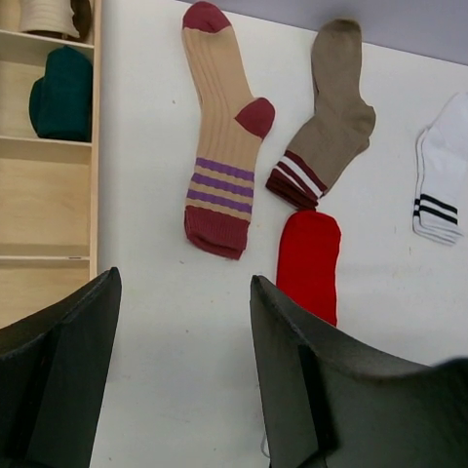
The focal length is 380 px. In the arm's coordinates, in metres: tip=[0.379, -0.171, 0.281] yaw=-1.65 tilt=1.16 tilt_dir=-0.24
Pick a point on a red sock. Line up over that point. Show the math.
Red sock: at (311, 234)
Spot straight below the gripper: (107, 312)
Error right in the picture ≈ 0.238 m
Error up in the picture ≈ 0.101 m
Picture right, in the arm's axes = (cos(yaw), sin(yaw)) = (cos(-1.65), sin(-1.65)) = (-0.079, -0.997)
Picture up, in the arm's axes = (-sin(yaw), cos(yaw)) = (0.997, -0.079)
Move = error right · picture right + error up · picture up = 0.238 · (-0.079, -0.997) + 0.101 · (0.997, -0.079) = (0.082, -0.245) m
New position = tip + move = (0.379, -0.171) + (0.082, -0.245) = (0.461, -0.416) m
Distance to move = √(0.082² + (-0.245)²) = 0.258 m
Lined up to begin with (within 0.02 m)? 0.258 ≥ 0.02, so no
